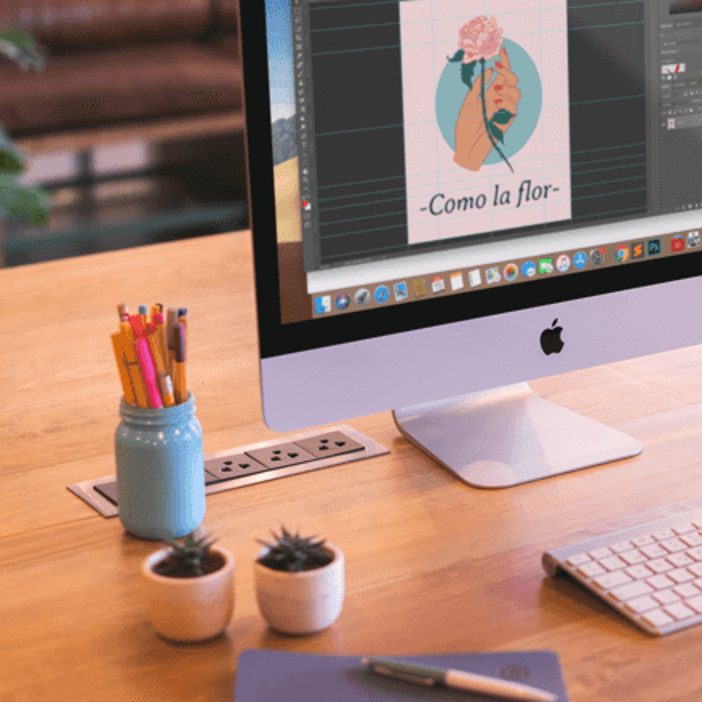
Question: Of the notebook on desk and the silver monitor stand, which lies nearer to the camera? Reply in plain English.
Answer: That would be the notebook on desk.

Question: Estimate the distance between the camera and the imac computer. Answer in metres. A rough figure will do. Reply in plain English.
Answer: 1.6 metres or so.

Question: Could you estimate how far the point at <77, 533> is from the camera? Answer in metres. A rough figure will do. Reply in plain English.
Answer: Estimated at 1.5 metres.

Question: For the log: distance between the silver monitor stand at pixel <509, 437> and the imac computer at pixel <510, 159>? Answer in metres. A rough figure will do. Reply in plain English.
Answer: Close to 0.2 metres.

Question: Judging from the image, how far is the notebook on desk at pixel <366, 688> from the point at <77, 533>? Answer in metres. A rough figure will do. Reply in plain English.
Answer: Best guess: 0.3 metres.

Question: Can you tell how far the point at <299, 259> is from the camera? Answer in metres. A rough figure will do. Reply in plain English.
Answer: Maybe 1.5 metres.

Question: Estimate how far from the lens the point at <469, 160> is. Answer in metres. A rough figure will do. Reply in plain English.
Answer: Estimated at 1.6 metres.

